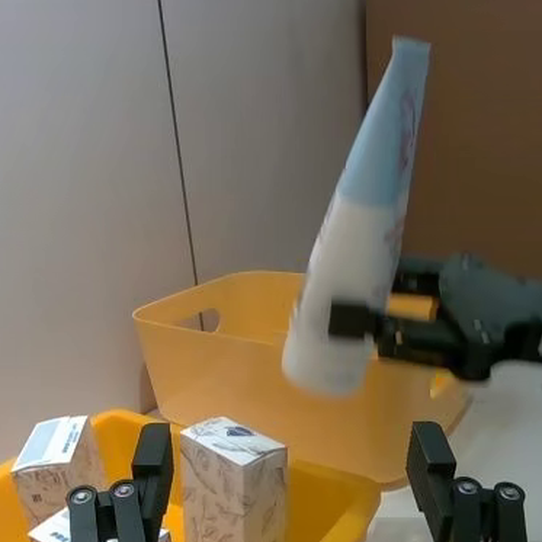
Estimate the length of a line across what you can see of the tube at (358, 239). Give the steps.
Actual span ≈ 17.1 cm
Opposite edges: (315, 391), (416, 41)
Span in the image = √((416 − 315)² + (391 − 41)²) = 364 px
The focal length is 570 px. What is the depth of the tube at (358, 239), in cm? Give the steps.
Distance from the camera = focal length × actual span ÷ span in the image = 570 × 17.1 ÷ 364 = 26.8 cm
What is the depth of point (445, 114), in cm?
87.0
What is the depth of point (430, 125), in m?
0.89
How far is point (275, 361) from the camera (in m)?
0.46
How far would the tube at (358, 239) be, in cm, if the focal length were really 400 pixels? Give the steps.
Distance from the camera = focal length × actual span ÷ span in the image = 400 × 17.1 ÷ 364 = 18.8 cm
